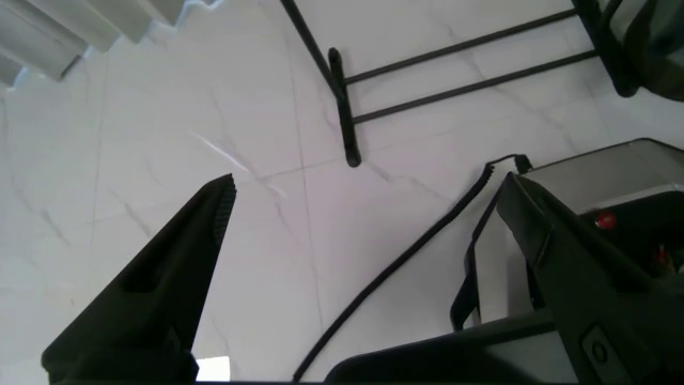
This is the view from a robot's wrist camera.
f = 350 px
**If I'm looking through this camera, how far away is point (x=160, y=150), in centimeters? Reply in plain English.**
The distance between the lens and point (x=160, y=150) is 122.8 cm.

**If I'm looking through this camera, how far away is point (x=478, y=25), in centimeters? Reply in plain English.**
The distance between the lens and point (x=478, y=25) is 103.0 cm.

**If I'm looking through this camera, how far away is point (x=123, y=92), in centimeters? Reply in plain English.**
The distance between the lens and point (x=123, y=92) is 134.5 cm.

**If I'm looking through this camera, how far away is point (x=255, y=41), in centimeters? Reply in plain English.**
The distance between the lens and point (x=255, y=41) is 124.4 cm.

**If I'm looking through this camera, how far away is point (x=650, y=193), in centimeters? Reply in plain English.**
The distance between the lens and point (x=650, y=193) is 58.0 cm.

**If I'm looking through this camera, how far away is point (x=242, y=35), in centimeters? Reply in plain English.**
The distance between the lens and point (x=242, y=35) is 126.7 cm.

